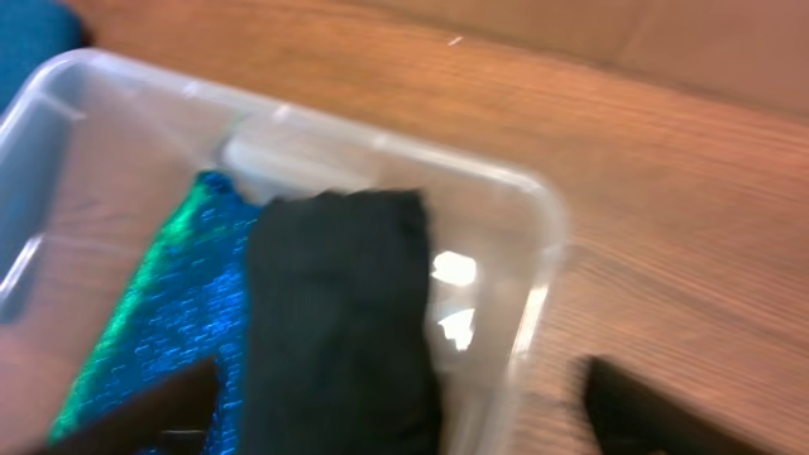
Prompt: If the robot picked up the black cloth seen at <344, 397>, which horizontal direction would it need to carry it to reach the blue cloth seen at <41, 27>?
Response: Left

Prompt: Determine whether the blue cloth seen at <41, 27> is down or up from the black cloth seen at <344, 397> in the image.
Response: Up

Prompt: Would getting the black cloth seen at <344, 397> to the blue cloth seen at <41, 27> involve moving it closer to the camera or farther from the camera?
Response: Farther

